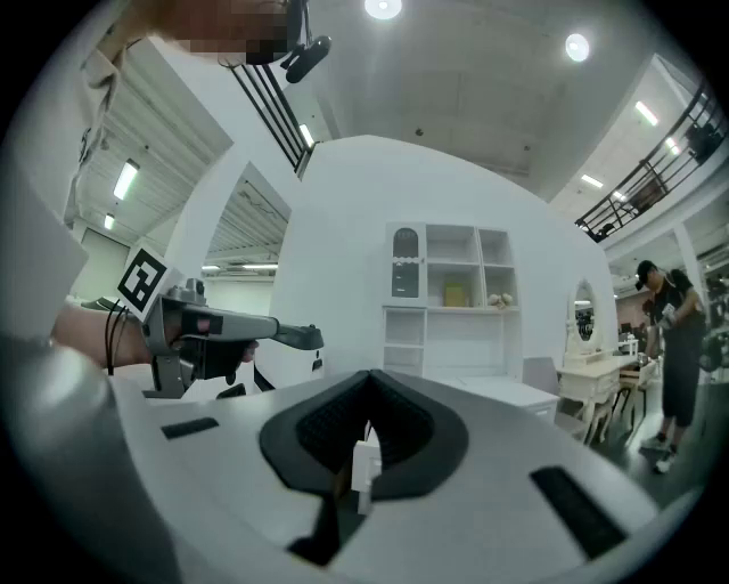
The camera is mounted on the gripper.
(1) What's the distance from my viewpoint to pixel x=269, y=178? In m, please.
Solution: about 1.44 metres
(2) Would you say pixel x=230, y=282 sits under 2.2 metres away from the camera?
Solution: no
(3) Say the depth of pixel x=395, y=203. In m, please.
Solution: about 1.59 metres
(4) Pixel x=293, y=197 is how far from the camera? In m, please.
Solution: about 1.88 metres
